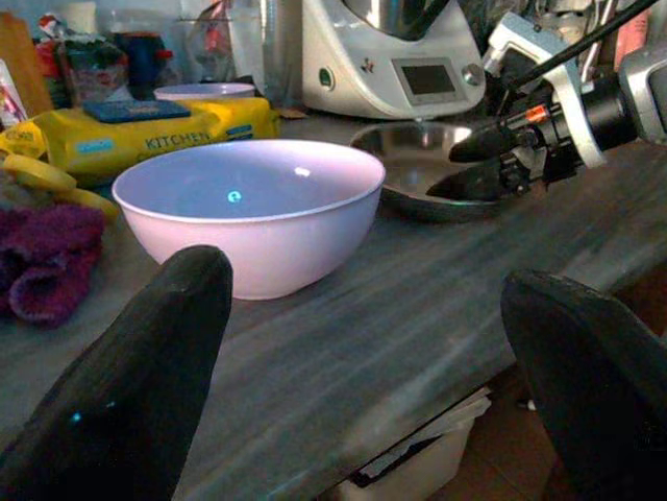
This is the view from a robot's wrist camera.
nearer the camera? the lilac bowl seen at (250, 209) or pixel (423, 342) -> pixel (423, 342)
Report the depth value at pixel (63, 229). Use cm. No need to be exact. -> 24
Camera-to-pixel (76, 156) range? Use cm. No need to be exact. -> 35
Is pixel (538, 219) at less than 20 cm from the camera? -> no
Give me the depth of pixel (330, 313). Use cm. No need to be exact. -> 22
